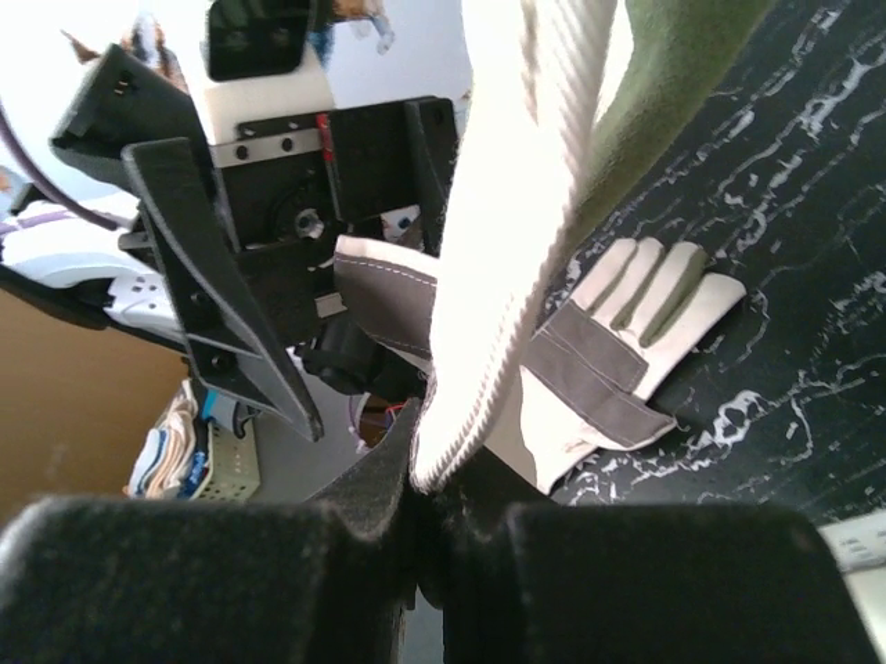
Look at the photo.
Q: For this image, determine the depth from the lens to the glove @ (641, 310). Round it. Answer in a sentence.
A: The estimated depth of the glove @ (641, 310) from the camera is 45 cm.
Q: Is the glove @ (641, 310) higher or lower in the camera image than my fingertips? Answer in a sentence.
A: In the camera image, the glove @ (641, 310) appears higher than the fingertips.
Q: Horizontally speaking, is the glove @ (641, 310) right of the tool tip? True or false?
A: true
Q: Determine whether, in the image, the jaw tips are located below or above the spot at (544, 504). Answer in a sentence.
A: The jaw tips appear above the spot at (544, 504) in the image.
